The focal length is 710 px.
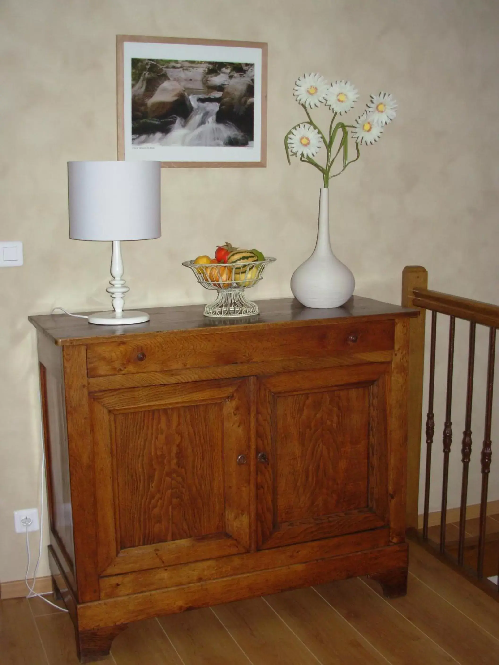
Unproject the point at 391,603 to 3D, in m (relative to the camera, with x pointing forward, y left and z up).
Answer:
(2.47, -0.49, -0.94)

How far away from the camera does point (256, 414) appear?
7.37 ft

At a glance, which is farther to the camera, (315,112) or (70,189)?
(315,112)

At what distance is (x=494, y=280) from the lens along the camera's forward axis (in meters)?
3.05

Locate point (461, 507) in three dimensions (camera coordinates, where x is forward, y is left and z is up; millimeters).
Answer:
(2688, -798, -657)

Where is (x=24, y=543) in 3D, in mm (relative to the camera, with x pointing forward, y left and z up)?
(2555, 804, -756)

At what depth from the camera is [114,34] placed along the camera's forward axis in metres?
2.35

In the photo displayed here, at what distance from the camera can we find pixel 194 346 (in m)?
2.13

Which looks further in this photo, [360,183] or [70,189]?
[360,183]

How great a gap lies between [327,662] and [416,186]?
70.0 inches

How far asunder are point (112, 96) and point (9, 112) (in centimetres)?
34

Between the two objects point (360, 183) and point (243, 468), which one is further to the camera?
point (360, 183)

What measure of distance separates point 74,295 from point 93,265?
0.12m

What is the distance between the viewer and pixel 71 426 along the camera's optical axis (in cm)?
204

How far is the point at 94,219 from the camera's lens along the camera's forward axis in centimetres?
211

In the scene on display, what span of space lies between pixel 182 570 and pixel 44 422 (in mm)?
696

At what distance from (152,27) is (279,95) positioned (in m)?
0.50

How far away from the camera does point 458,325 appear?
3.04m

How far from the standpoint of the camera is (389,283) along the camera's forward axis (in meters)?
2.89

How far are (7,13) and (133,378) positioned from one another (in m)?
1.21

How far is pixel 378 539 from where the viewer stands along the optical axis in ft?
8.13
